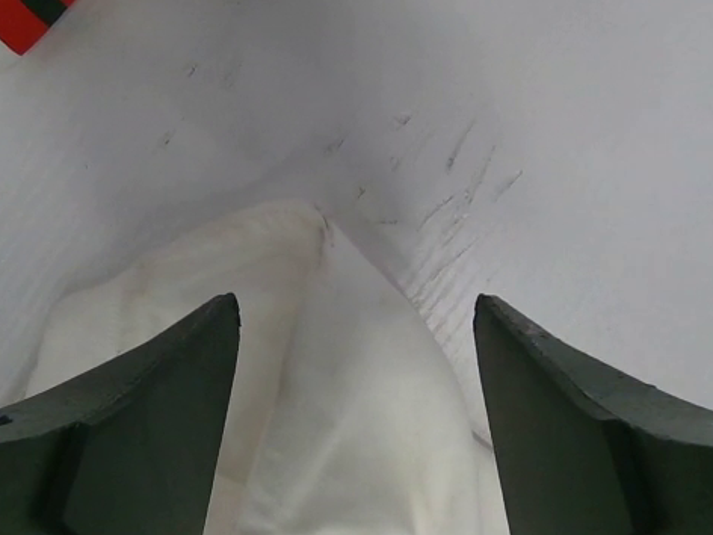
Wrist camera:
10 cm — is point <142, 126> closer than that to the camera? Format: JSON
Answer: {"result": false}
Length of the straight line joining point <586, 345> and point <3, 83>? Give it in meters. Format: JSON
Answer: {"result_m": 0.199}
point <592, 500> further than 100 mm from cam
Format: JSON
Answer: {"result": false}
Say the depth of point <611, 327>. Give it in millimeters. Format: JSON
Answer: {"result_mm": 206}
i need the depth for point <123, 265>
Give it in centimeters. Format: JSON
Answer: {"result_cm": 17.8}
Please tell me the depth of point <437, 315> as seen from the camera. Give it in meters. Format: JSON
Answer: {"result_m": 0.196}
